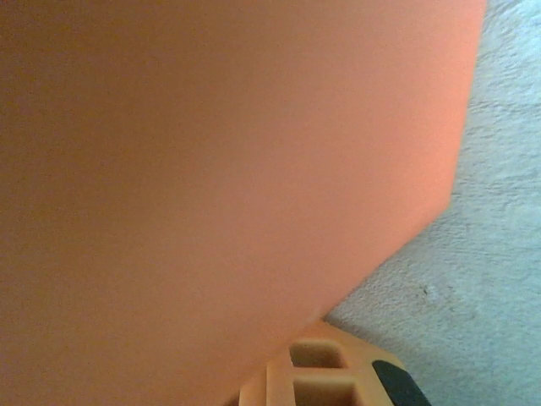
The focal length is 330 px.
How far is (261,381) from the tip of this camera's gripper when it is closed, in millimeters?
36

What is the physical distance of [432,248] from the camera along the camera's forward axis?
0.06 meters

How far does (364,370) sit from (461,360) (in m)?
0.02

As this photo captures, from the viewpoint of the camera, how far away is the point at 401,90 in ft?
0.20

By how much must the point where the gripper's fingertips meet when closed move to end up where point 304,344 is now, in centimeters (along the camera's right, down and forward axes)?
(0.7, -0.3, -2.1)

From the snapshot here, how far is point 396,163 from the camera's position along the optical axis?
0.212ft

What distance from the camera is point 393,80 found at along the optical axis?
0.06 meters

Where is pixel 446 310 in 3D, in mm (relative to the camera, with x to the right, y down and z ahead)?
(34, 21, 64)

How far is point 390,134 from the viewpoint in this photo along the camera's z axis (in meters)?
0.06

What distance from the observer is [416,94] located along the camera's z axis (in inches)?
2.41

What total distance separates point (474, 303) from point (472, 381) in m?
0.02

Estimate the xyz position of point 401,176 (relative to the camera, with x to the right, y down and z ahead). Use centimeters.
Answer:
(2.6, -0.5, 6.5)

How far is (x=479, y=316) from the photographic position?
0.198ft

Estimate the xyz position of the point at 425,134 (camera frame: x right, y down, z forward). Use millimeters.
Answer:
(29, -13, 62)

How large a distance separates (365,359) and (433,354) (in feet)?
0.05

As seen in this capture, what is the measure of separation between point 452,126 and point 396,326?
0.04m

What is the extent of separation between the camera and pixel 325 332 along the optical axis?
75mm

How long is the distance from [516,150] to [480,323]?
31 millimetres

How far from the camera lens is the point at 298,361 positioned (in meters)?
0.07
